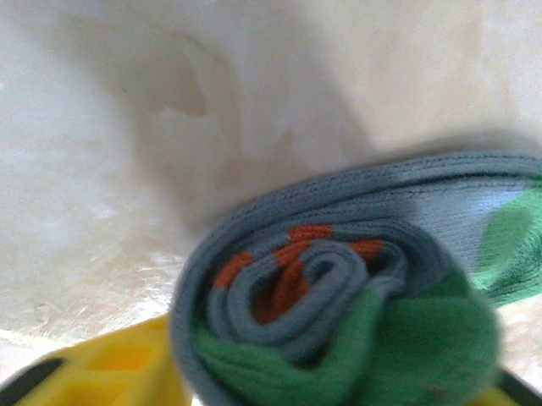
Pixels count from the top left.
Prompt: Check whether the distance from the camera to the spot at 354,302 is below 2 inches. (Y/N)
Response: N

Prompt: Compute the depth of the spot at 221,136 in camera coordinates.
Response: 2.5 inches.

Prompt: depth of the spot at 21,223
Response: Roughly 2.6 inches.

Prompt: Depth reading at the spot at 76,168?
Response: 2.4 inches or so.

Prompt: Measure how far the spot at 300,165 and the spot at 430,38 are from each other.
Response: They're about 1.4 inches apart.

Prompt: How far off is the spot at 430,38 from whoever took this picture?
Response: Looks like 2.4 inches.

